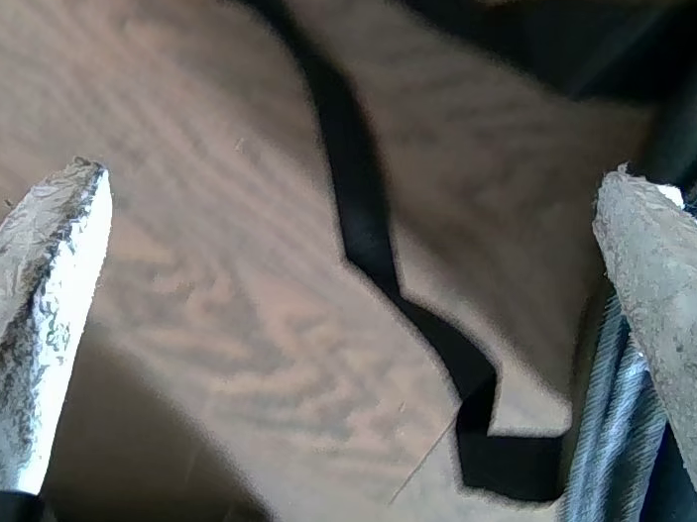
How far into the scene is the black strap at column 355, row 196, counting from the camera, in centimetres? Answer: 32.1
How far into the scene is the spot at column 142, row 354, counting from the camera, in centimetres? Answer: 43.3
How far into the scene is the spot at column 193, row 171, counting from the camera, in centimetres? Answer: 34.3
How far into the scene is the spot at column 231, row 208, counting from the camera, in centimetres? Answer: 34.8
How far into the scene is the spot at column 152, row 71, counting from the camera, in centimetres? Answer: 31.9
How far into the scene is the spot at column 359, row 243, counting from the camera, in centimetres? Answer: 33.5
